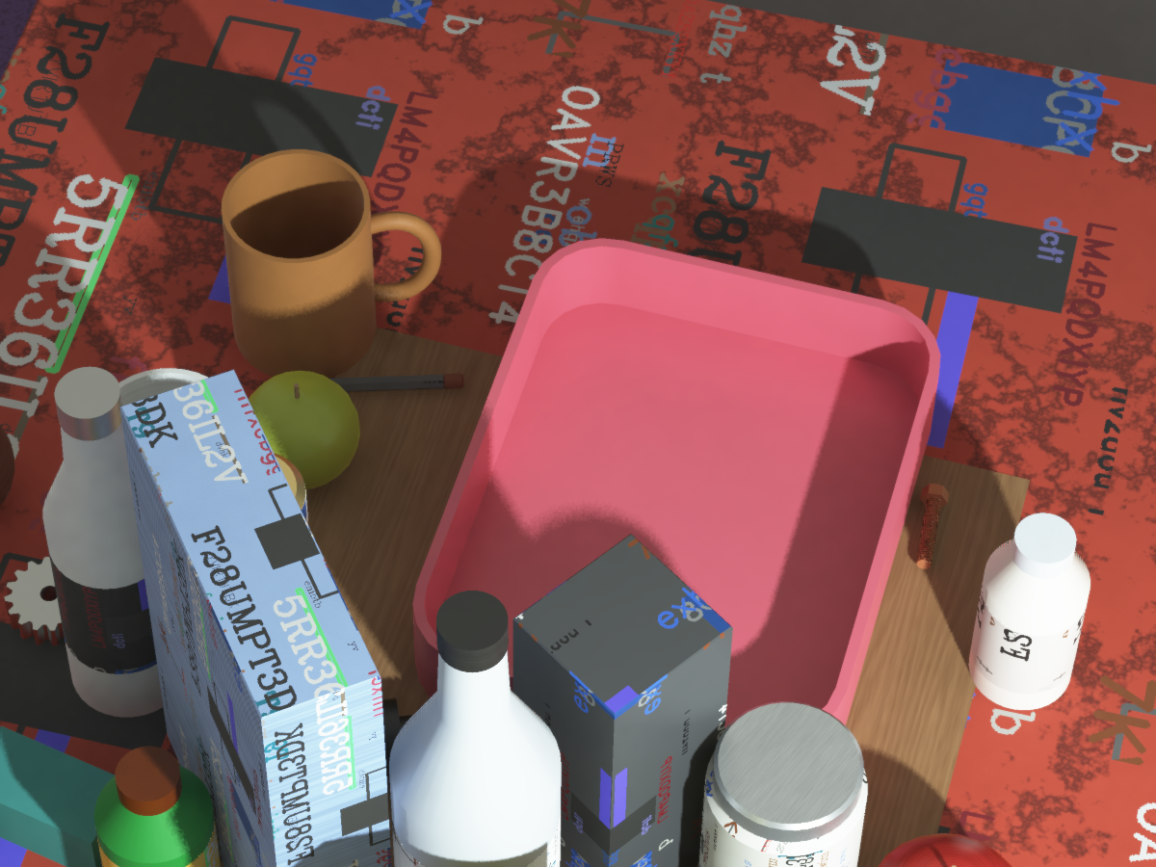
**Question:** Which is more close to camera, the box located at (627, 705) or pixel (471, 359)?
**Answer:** the box located at (627, 705)

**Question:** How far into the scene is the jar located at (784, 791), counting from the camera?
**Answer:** approx. 1.70 m

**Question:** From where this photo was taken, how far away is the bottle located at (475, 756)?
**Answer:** approx. 1.59 m

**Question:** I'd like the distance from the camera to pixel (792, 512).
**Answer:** approx. 1.94 m

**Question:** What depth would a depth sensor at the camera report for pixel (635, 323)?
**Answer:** approx. 2.01 m

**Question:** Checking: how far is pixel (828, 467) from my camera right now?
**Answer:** approx. 1.96 m

